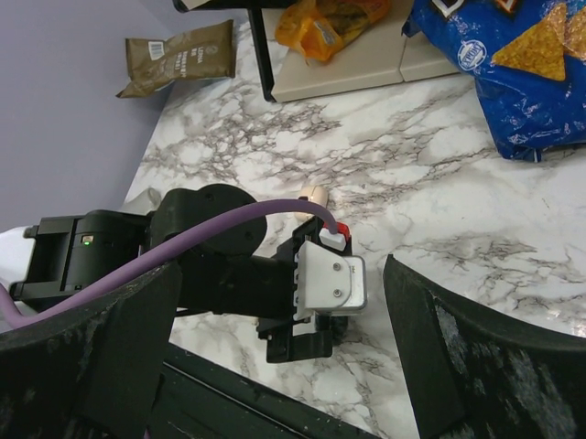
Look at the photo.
Q: Give me the fingertip distance to the blue chip bag at <522, 48>. I need it in centimeters.
A: approximately 35.2cm
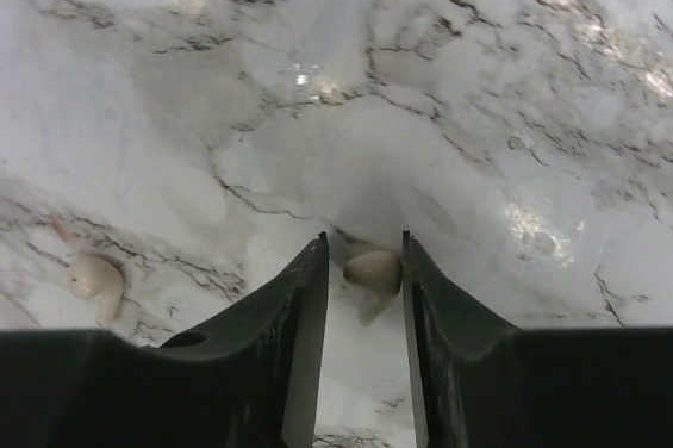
Q: Give me the fingertip distance to the cream-white earbud at <374, 272>. I need it in centimeters.
A: approximately 0.8cm
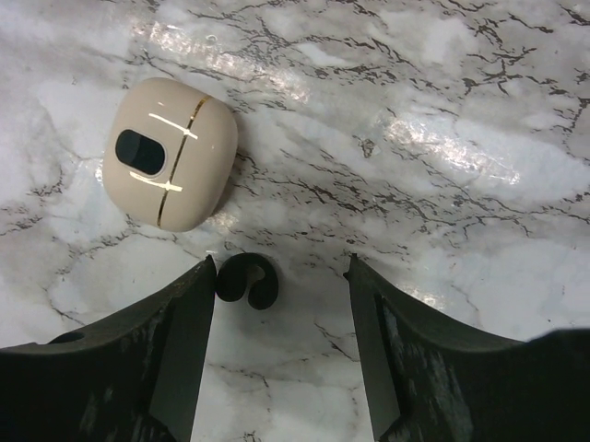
Q: Give me the fingertip distance to the tiny glossy black C-shaped earbud at <232, 276>. I need it in centimeters.
A: approximately 2.2cm
